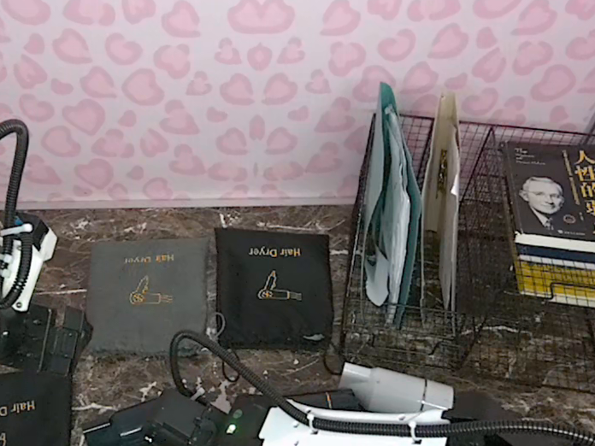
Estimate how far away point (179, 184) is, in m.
1.25
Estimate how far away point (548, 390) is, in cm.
97.9
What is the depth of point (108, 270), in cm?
114.0
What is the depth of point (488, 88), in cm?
108.5
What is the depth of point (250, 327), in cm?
104.8
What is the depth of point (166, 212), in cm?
123.7
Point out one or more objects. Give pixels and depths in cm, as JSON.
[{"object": "yellow striped book", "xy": [537, 267], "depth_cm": 98.4}, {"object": "black pouch at back", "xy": [272, 287], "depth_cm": 110.5}, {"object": "black wire basket", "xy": [579, 231], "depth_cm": 88.3}, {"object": "black portrait book", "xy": [564, 196], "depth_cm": 93.3}]
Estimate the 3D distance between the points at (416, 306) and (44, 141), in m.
0.71
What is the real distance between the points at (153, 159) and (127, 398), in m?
0.46
